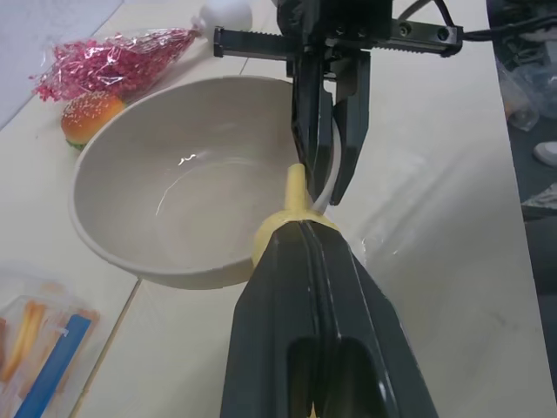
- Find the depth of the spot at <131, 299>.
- 36.1 cm.
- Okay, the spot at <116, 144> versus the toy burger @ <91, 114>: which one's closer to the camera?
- The nearer one is the spot at <116, 144>.
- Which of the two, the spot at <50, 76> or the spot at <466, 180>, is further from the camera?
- the spot at <50, 76>
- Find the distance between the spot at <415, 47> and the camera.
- About 17.0 cm from the camera.
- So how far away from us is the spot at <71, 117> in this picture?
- Depth: 44.5 cm.
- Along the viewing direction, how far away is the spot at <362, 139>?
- The spot at <362, 139> sits about 16.1 cm away.
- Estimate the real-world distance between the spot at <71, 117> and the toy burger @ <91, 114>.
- 2.7 cm
